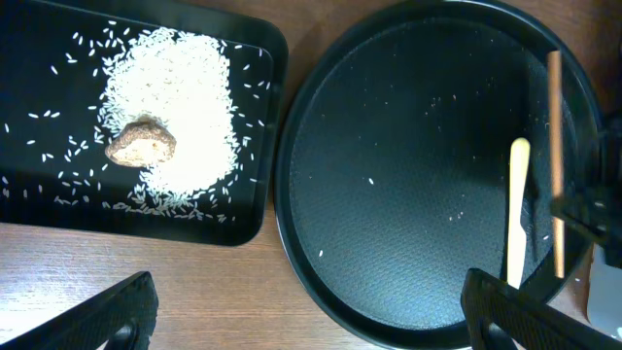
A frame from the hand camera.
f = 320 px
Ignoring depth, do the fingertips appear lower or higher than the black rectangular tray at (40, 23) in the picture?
Lower

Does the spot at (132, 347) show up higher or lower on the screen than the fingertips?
Lower

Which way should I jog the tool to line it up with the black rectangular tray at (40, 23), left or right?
Left

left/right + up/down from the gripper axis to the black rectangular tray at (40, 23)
Left 22.6 centimeters / up 7.1 centimeters

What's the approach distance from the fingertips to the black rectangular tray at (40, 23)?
About 21.7 centimeters

